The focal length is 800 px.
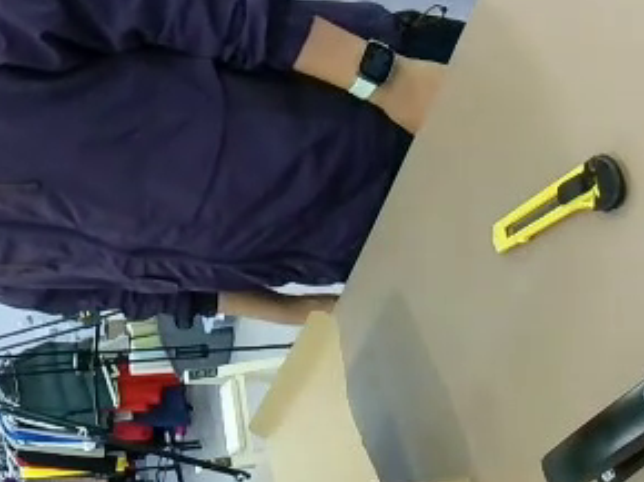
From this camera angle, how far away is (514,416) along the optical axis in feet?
2.001

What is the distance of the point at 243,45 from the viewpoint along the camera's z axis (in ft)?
2.424

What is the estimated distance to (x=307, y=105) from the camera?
2.689 feet

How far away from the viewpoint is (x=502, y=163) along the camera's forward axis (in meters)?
0.615

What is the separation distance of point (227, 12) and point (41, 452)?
4.824 metres

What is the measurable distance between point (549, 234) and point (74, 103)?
0.447 m

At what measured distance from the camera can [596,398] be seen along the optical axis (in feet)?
1.700

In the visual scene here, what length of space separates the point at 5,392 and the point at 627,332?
447.9 cm

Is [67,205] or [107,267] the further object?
[107,267]

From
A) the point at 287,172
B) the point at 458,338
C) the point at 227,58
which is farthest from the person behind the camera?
the point at 287,172

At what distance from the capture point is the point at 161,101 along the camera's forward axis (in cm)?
76.4

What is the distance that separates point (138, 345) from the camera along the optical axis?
14.588 feet

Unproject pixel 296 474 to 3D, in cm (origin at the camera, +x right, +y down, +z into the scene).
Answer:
(-2.5, 24.2, 81.4)

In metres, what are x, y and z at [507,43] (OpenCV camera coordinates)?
(0.142, -0.153, 0.599)

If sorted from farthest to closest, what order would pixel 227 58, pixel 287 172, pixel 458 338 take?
pixel 287 172 > pixel 227 58 > pixel 458 338

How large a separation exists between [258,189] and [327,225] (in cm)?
10.2

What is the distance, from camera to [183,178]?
78.8cm

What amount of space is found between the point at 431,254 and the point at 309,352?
0.511ft

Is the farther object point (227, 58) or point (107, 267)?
point (107, 267)

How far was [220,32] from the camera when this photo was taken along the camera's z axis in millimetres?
728

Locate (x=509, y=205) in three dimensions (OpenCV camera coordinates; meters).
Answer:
(0.143, -0.029, 0.608)

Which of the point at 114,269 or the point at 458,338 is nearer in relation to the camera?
the point at 458,338

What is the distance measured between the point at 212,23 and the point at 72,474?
508.7cm
